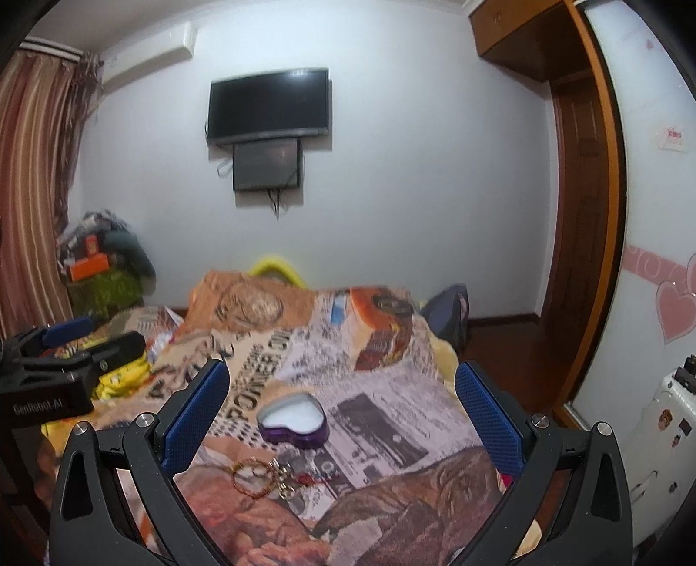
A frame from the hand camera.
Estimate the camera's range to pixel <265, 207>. 1.51 m.
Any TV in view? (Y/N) Y.
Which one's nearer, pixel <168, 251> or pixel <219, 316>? Pixel <219, 316>.
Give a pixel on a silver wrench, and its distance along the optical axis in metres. Not in this picture.
